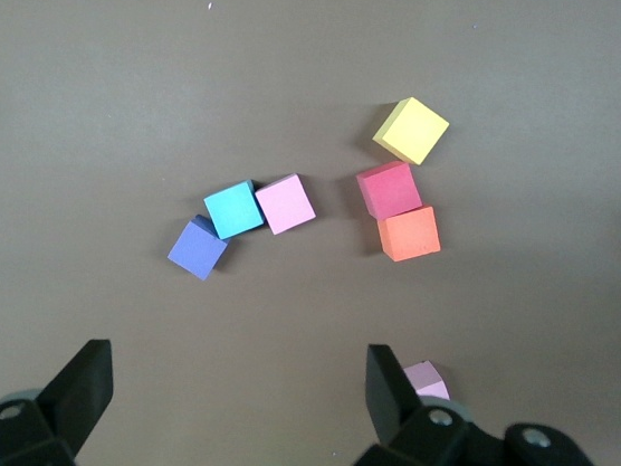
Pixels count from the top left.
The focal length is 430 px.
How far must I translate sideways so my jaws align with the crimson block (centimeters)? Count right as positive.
16.6
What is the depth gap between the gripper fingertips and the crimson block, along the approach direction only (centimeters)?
39.6
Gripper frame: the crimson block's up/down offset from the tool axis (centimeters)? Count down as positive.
-4.3
